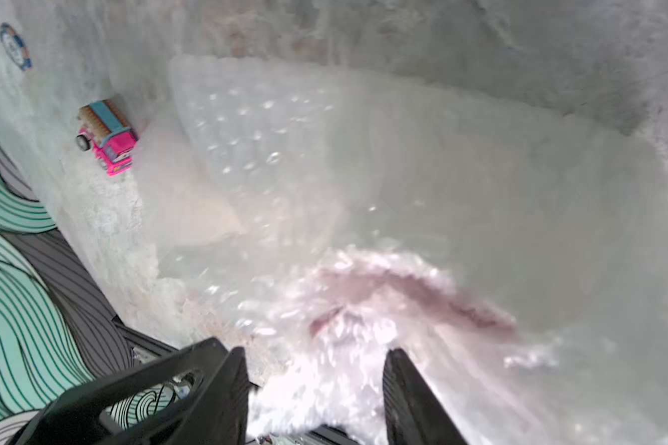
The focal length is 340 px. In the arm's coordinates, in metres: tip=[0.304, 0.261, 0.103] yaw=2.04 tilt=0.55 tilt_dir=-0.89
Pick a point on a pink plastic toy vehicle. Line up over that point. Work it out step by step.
Pink plastic toy vehicle: pixel (107, 134)
Going straight down, the gripper lands at: (414, 186)
Gap right in the image ≈ -0.237 m
Gap up in the image ≈ -0.027 m (measured parallel to the ground, though from here the point appears above the landing spot)
Image right, in the arm's axes = (cos(yaw), sin(yaw)) = (cos(2.04), sin(2.04)) = (-0.452, 0.892)
Image up, in the arm's axes = (-sin(yaw), cos(yaw)) = (-0.892, -0.452)
Move = gap right * image right + gap up * image up = -0.237 * (-0.452, 0.892) + (-0.027) * (-0.892, -0.452) = (0.131, -0.199) m
New position = tip + move = (0.304, 0.261) + (0.131, -0.199) = (0.435, 0.062) m
Length of the move = sqrt(0.131^2 + (-0.199)^2) = 0.238 m
Lined up before the move (within 0.02 m)? 0.238 >= 0.02, so no
